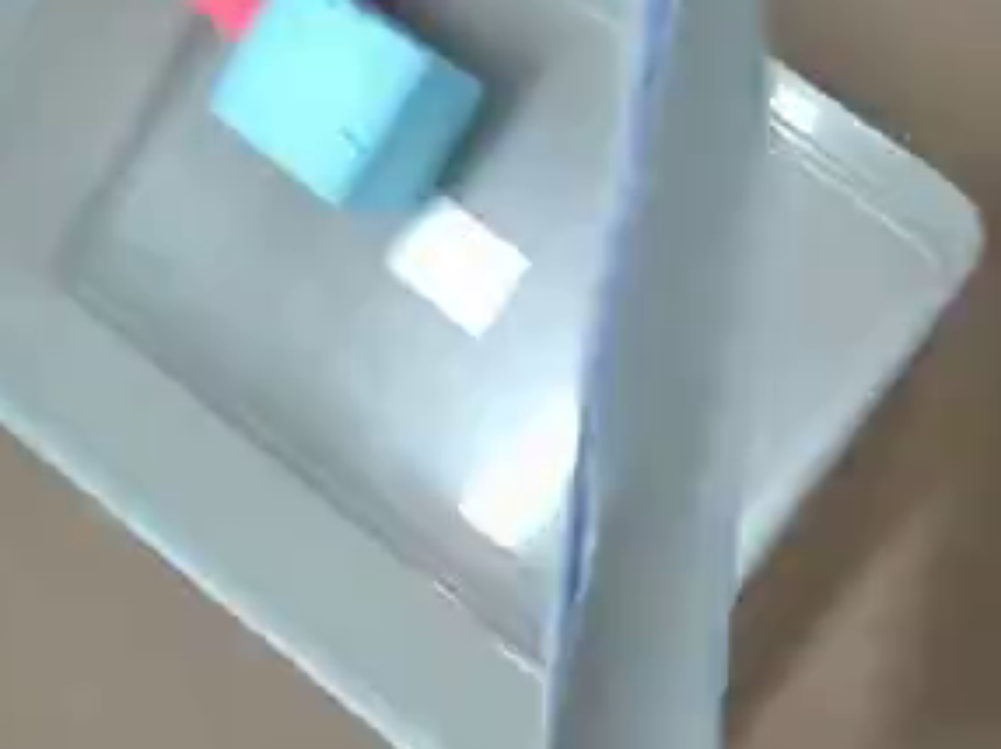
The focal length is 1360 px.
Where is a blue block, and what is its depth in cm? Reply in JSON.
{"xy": [323, 85], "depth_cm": 46.2}
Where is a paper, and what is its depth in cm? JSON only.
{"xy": [652, 551], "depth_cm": 15.3}
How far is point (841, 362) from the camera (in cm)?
49.0
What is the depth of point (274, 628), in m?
0.446
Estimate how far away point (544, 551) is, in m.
0.525
